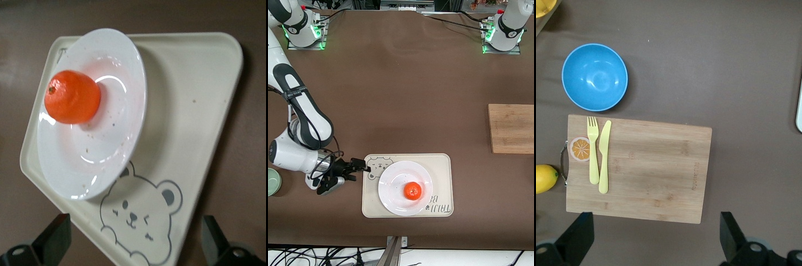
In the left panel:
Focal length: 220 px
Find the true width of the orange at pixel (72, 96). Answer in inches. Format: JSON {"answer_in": 2.7}
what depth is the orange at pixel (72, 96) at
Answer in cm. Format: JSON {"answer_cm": 28.1}
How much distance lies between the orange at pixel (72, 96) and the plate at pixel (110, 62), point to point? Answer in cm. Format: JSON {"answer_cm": 7.1}
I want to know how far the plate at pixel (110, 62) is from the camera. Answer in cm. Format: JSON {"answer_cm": 30.6}
